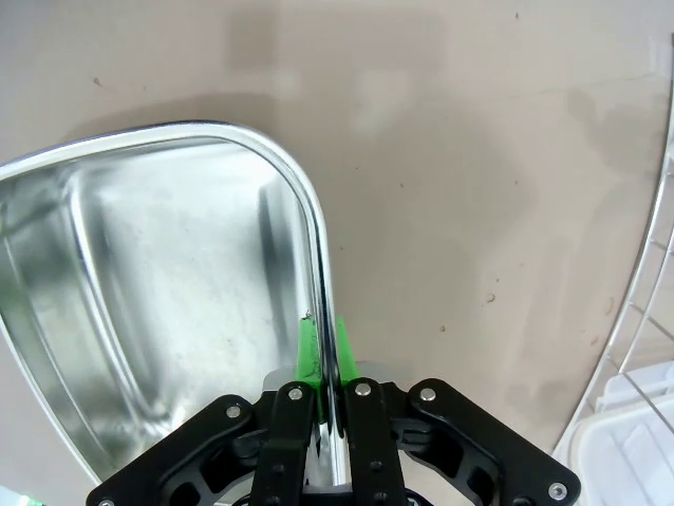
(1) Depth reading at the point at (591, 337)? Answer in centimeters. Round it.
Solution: 18
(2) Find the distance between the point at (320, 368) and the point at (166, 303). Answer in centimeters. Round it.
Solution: 9
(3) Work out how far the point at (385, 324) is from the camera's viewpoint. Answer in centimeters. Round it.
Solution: 17
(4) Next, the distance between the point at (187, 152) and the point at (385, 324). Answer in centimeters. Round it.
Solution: 11
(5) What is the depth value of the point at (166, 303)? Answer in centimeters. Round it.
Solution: 16
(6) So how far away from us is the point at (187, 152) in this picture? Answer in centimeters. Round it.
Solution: 14
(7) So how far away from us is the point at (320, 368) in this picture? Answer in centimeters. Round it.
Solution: 12
